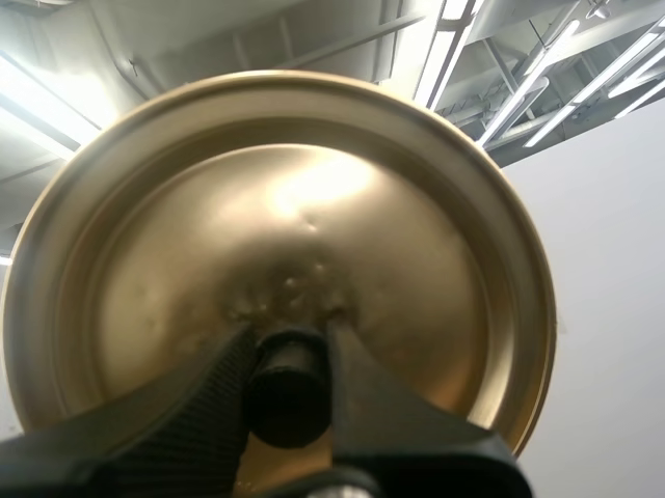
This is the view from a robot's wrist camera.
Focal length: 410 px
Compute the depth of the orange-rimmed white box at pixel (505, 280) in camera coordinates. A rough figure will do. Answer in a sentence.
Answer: I don't see any orange-rimmed white box in this image.
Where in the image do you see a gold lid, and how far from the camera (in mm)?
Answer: (282, 229), 136 mm
